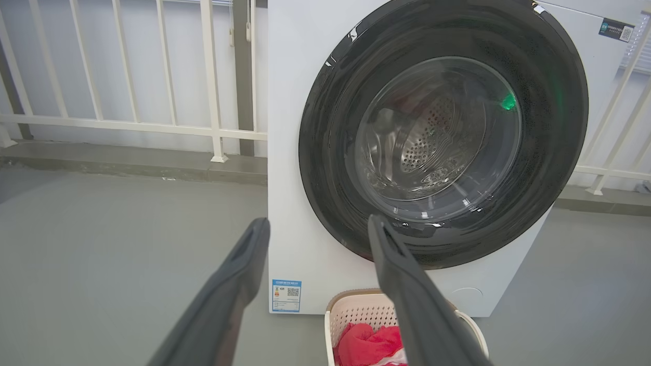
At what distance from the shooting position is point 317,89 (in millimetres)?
354

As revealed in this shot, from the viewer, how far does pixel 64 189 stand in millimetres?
1001

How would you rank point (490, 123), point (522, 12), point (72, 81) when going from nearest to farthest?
point (522, 12) → point (490, 123) → point (72, 81)

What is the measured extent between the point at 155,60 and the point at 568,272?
5.684ft

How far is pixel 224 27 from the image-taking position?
97.2 cm

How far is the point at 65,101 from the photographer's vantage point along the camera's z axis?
40.93 inches

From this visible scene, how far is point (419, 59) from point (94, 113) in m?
1.340

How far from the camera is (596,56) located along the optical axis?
1.248 ft

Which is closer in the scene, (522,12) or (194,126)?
(522,12)

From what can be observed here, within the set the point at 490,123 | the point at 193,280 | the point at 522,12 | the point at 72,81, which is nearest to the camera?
the point at 522,12

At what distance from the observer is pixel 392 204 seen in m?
0.496

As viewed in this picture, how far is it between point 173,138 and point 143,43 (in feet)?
1.348

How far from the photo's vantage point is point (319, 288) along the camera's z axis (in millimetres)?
566

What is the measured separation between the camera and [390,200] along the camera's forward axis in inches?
19.46

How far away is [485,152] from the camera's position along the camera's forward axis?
471 millimetres

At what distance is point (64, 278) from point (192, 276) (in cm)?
32.3

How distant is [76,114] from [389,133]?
1366 millimetres

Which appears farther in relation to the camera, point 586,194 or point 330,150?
point 586,194

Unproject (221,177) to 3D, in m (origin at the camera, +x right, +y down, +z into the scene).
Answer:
(-0.463, -0.026, 1.138)

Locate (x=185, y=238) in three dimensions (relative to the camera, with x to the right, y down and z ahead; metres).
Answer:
(-0.450, 0.179, 0.827)

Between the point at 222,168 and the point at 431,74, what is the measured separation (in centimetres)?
97.1

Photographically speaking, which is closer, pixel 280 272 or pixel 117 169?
pixel 280 272

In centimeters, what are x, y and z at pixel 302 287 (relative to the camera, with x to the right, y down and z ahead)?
(-5.0, 22.6, 56.2)
